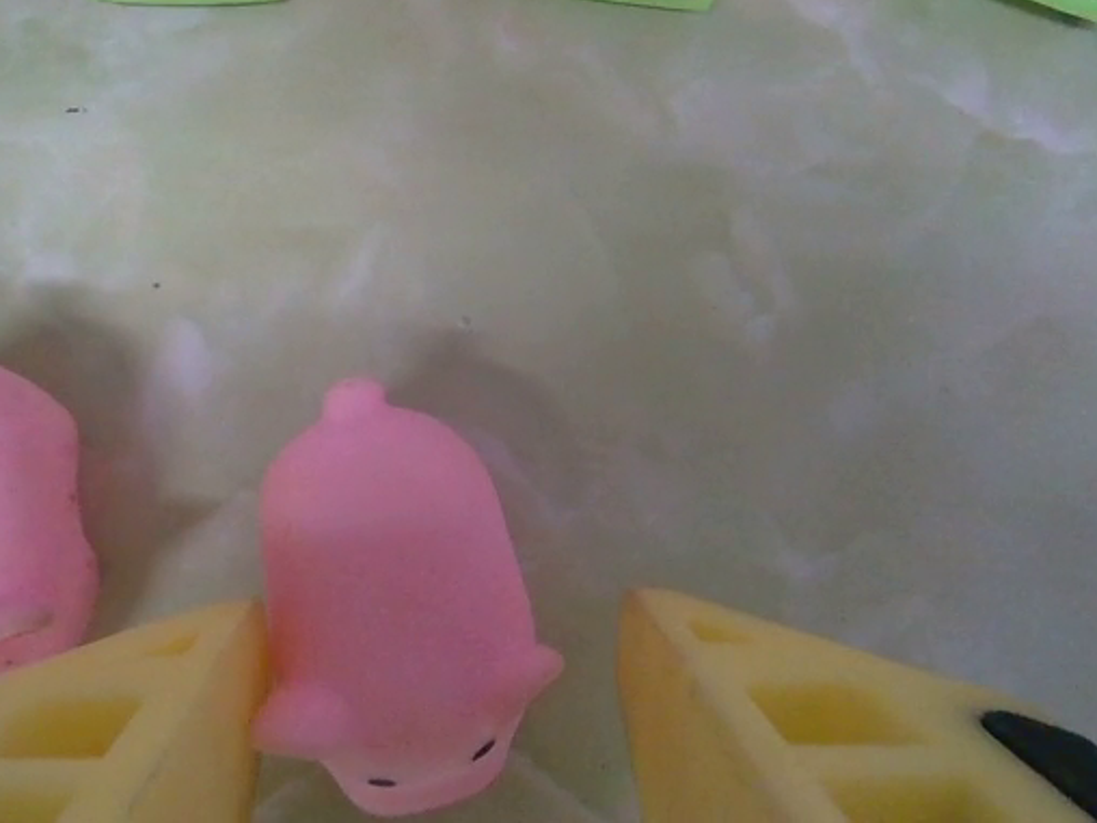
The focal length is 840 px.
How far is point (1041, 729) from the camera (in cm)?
6.2
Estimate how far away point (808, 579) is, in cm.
11.3
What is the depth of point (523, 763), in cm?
10.8
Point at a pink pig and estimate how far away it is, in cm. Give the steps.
Position in the image: (411, 659)
Edges: (301, 757), (481, 462)
Span in pixels = √((481 − 301)² + (757 − 462)²) = 346 px
Physical span ≈ 3.6 cm
Distance from the camera = focal length × physical span ÷ span in pixels = 840 × 3.6 ÷ 346 = 8.7 cm
